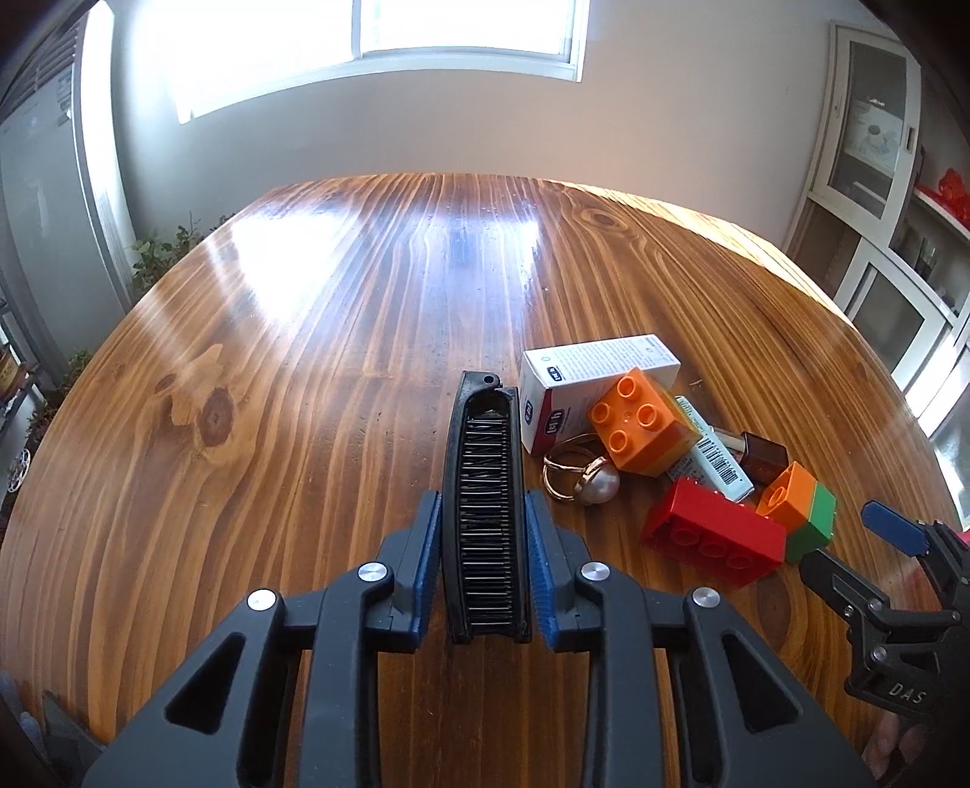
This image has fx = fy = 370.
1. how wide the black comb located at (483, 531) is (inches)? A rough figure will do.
Looks like 1 inch.
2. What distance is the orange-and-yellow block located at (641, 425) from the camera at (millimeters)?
134 millimeters, roughly.
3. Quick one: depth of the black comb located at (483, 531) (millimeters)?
That's 110 millimeters.
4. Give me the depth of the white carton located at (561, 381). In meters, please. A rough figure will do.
About 0.15 meters.
